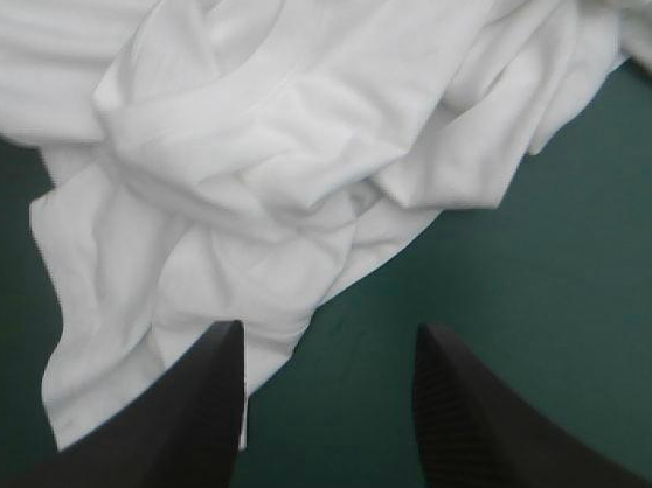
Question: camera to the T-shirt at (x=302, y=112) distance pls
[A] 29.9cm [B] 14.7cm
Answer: [A] 29.9cm

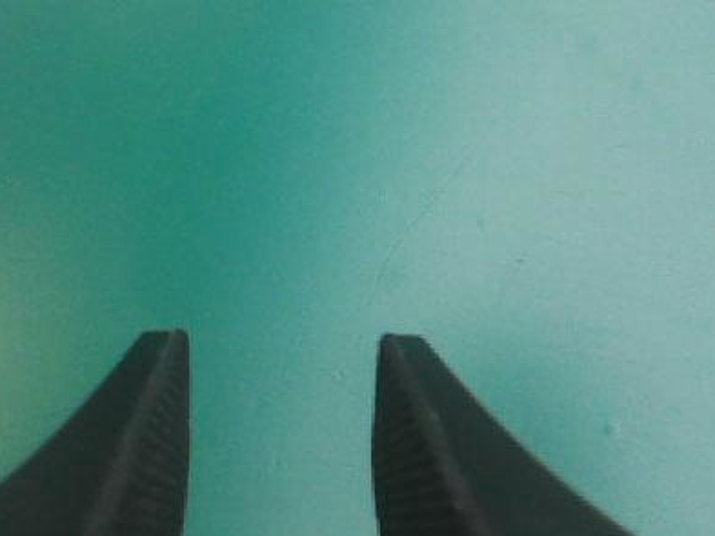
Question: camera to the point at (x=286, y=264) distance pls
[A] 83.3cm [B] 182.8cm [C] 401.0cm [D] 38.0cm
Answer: [D] 38.0cm

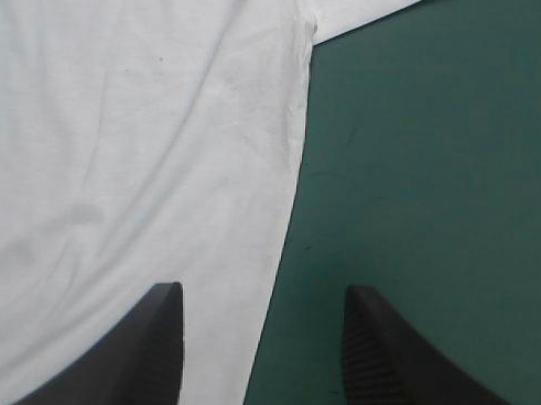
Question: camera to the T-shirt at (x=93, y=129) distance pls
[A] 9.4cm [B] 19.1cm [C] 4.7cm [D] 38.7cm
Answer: [D] 38.7cm

